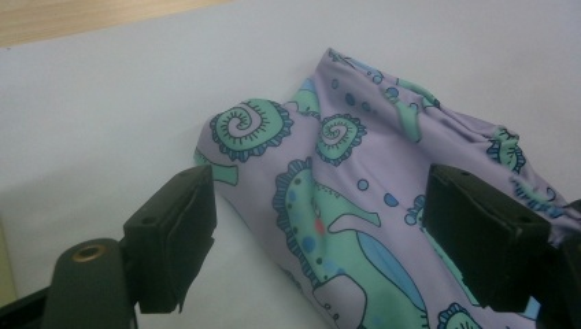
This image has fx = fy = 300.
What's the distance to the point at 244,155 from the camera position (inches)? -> Around 5.6 inches.
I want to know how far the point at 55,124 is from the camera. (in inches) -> The point at 55,124 sits about 6.8 inches away.
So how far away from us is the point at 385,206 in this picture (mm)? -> About 156 millimeters from the camera.
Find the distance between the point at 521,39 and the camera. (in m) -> About 0.304 meters.
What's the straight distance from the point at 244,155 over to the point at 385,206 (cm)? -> I'd say 7.8 centimeters.
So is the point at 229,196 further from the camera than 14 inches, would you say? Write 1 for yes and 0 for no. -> 0
